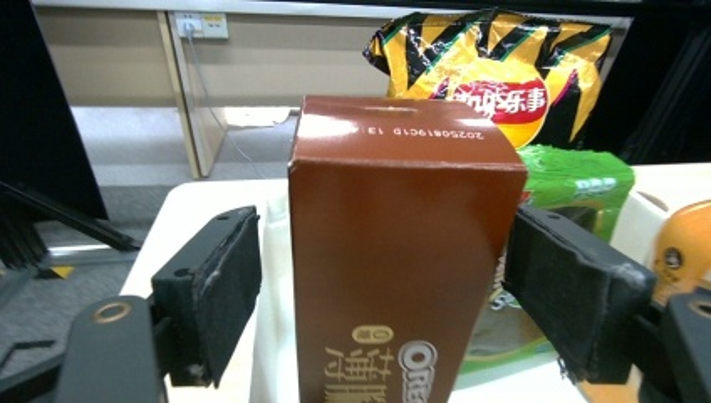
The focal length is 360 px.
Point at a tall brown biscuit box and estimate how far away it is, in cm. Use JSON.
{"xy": [394, 252], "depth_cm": 9.0}
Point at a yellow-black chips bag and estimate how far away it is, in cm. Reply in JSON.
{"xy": [493, 76], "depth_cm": 20.8}
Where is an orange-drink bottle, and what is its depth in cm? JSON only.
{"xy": [683, 244], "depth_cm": 16.6}
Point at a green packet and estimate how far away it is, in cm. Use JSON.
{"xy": [579, 172], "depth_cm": 20.3}
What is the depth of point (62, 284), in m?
1.109
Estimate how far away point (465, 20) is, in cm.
21.2
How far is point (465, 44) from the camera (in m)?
0.209
